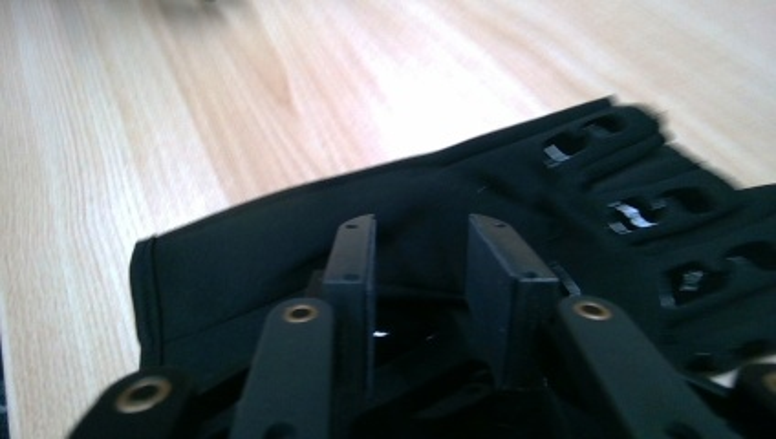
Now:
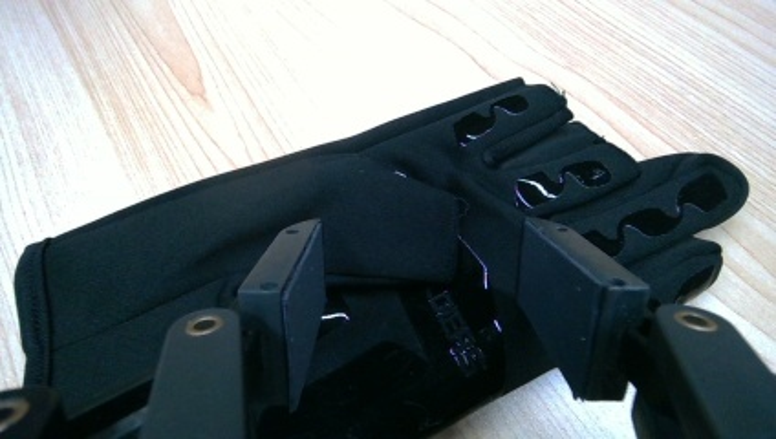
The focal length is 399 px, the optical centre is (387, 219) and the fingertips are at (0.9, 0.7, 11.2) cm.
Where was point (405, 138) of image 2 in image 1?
[494, 154]
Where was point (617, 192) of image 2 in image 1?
[720, 222]
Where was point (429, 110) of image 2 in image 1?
[518, 127]
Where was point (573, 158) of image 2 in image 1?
[669, 183]
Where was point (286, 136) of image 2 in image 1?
[370, 147]
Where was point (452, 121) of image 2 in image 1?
[542, 139]
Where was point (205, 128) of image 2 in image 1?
[292, 135]
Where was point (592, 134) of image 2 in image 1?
[685, 159]
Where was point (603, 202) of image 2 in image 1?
[703, 231]
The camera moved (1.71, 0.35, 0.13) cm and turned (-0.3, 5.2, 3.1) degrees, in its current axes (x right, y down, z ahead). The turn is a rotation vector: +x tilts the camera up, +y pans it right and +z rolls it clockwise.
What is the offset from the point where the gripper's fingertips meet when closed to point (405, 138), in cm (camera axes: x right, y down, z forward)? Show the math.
Same point in image 1: (494, 154)
Lens distortion: small
With the camera's turn undone = (494, 154) rotated by (0.3, -5.2, -3.1) degrees = (452, 149)
Disparity in x = 452 - 405 = 47 px
Pixels from centre = 452 - 387 = 65 px
Depth = (focal length · move right - pixels from centre · move ahead) / disparity = (399 · 1.71 - 65 · 0.13) / 47 = (682.29 - 8.45) / 47 = 673.84 / 47 = 14.3 cm
Right of the camera = (x - centre x) · depth / focal length = (405 - 387) · 14.3 / 399 = 0.6 cm
Down from the camera = (y - centre y) · depth / focal length = (138 - 219) · 14.3 / 399 = -2.9 cm
Offset = (right, down, depth) - fingertips = (0.6, -2.9, 14.3) - (0.9, 0.7, 11.2) = (-0.3, -3.6, 3.1) cm
Is that point where the fingertips would close? no
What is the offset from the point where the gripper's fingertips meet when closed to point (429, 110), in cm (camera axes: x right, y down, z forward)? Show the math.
Same point in image 1: (518, 127)
Lens distortion: small
With the camera's turn undone = (518, 127) rotated by (0.3, -5.2, -3.1) degrees = (474, 121)
Disparity in x = 474 - 429 = 45 px
Pixels from centre = 474 - 387 = 87 px
Depth = (focal length · move right - pixels from centre · move ahead) / disparity = (399 · 1.71 - 87 · 0.13) / 45 = (682.29 - 11.31) / 45 = 670.98 / 45 = 14.9 cm
Right of the camera = (x - centre x) · depth / focal length = (429 - 387) · 14.9 / 399 = 1.6 cm
Down from the camera = (y - centre y) · depth / focal length = (110 - 219) · 14.9 / 399 = -4.1 cm
Offset = (right, down, depth) - fingertips = (1.6, -4.1, 14.9) - (0.9, 0.7, 11.2) = (0.7, -4.8, 3.7) cm
Is that point where the fingertips would close? no
